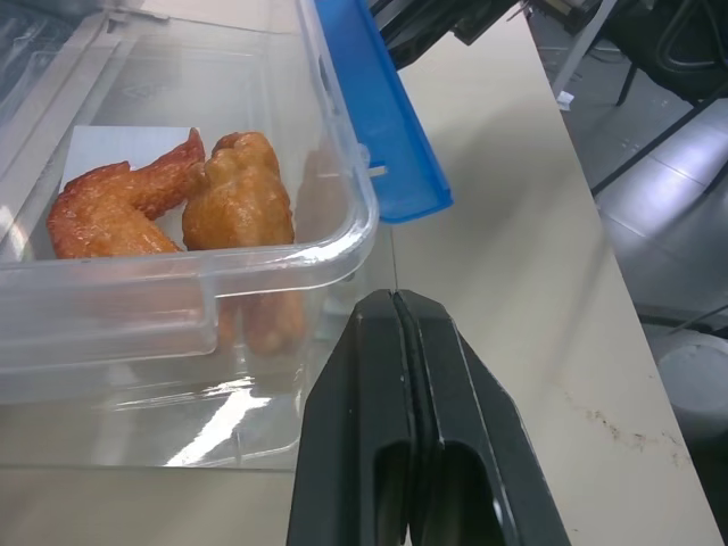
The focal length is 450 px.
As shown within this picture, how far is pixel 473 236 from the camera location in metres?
0.22

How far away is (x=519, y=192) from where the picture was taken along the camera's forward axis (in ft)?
0.80

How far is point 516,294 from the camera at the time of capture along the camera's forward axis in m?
0.20

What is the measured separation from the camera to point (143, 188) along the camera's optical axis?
16.7 centimetres

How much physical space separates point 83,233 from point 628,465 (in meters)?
0.21

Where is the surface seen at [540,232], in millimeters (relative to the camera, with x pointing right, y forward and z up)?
(91, 229, 22)

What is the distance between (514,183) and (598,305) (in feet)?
0.26

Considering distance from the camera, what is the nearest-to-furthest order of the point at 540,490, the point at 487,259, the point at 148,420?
the point at 540,490
the point at 148,420
the point at 487,259

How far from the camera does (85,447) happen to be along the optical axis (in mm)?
142

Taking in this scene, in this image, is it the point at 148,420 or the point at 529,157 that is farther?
the point at 529,157

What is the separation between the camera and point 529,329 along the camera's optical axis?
194 millimetres

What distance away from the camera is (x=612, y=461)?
0.17m

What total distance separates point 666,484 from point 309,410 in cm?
16.7

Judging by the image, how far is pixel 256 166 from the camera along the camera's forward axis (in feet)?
0.54

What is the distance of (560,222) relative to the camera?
0.24 meters

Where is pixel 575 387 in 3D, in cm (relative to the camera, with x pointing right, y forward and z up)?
(8.6, 18.1, -4.6)

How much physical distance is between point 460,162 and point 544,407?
139 millimetres

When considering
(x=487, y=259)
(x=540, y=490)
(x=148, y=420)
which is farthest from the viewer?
(x=487, y=259)

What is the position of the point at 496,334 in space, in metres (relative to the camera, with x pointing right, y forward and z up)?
(0.056, 0.190, -0.026)

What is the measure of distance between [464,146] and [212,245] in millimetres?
166

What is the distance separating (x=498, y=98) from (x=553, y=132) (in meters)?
0.04

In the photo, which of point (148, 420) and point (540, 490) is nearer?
point (540, 490)

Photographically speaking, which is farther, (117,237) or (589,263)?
(589,263)
